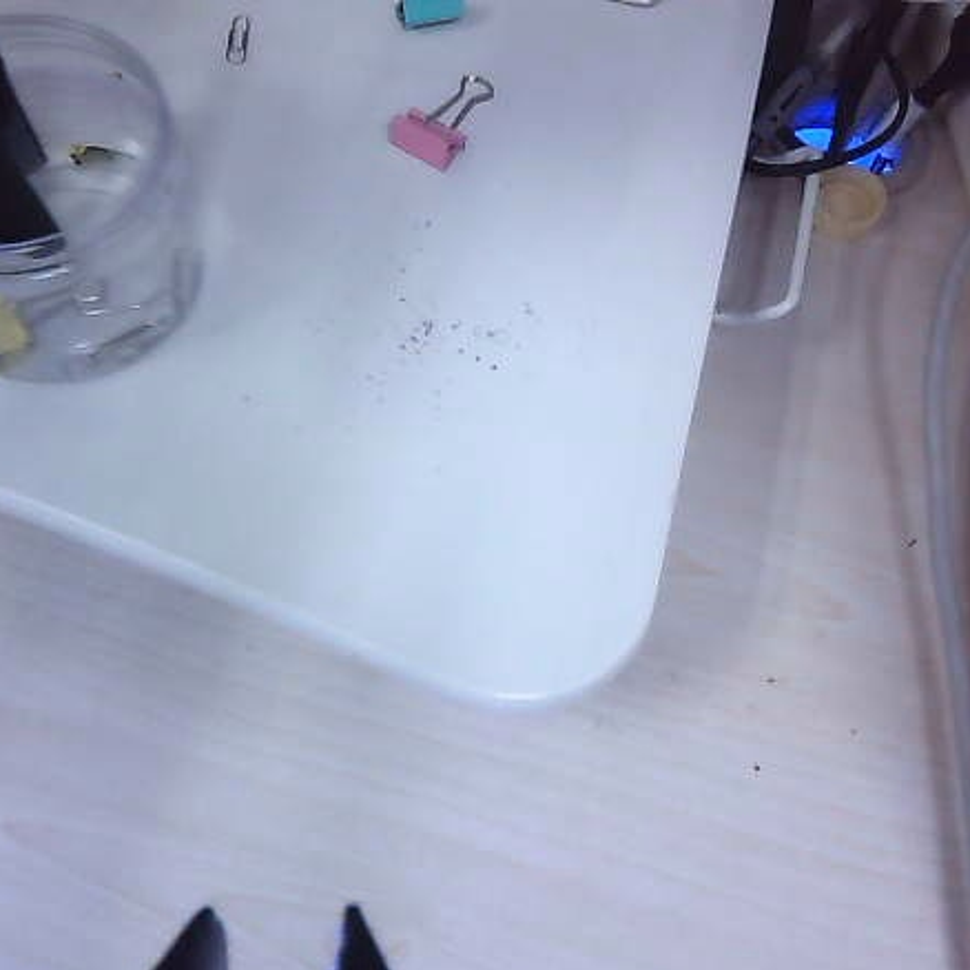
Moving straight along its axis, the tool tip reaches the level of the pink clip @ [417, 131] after 34.6 cm.
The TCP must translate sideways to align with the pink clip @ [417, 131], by 1.5 cm right.
